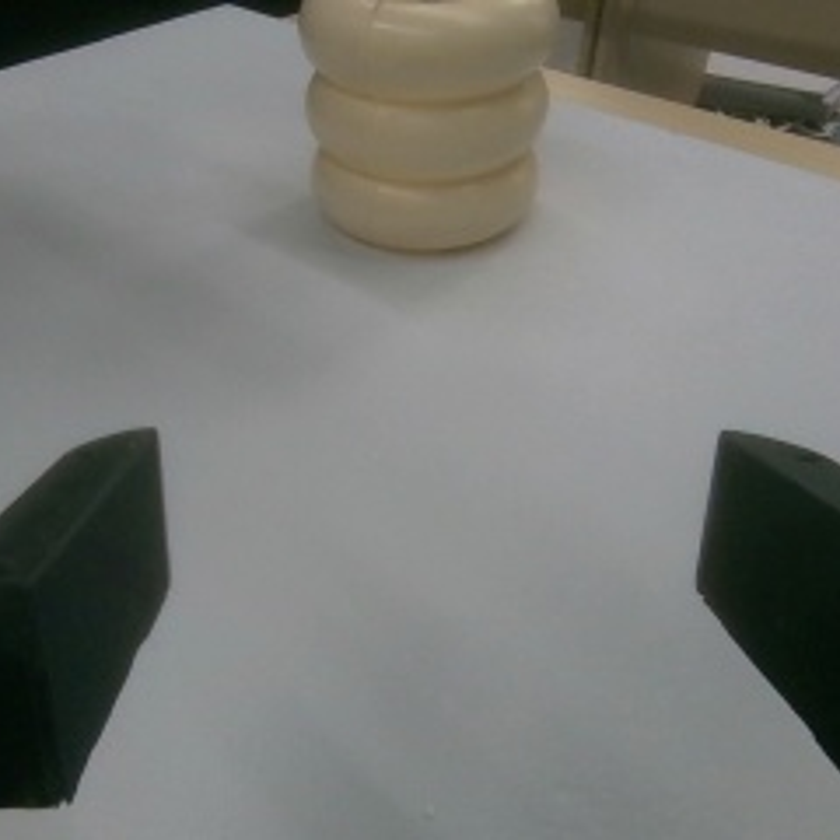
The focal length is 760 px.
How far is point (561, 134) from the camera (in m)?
0.418
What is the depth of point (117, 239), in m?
0.347
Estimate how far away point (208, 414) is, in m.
0.260
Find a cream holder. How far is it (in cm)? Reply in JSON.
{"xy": [428, 96], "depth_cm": 28.2}
